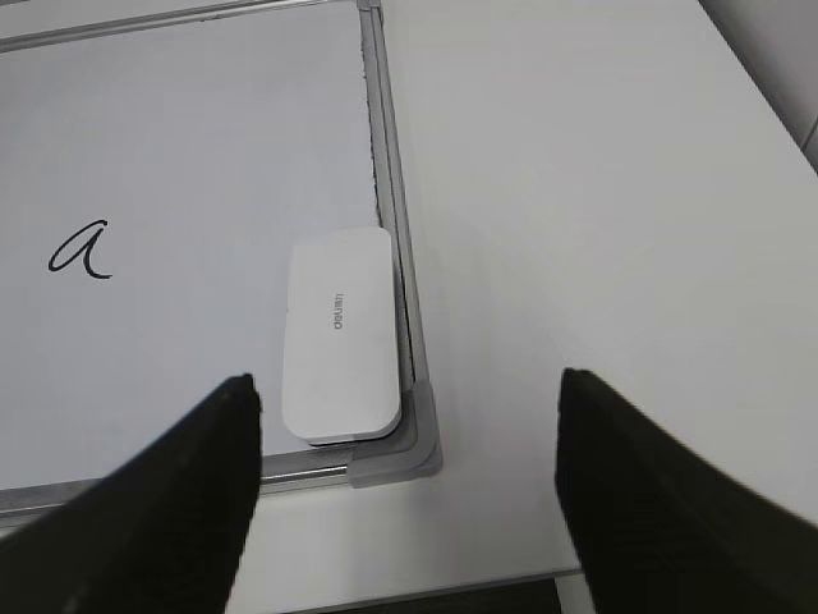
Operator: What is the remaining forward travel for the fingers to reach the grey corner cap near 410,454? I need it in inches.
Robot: About 6.0 in
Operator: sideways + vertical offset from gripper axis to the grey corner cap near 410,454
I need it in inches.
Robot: Right by 0.2 in / down by 5.3 in
